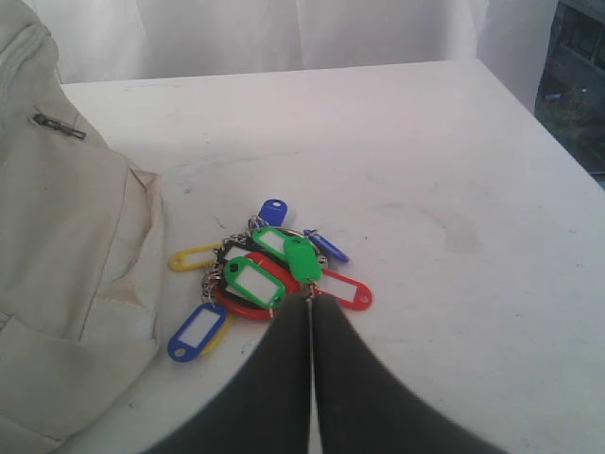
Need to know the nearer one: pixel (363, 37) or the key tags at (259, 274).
key tags at (259, 274)
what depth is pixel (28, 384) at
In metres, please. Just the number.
0.242
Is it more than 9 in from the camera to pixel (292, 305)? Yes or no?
No.
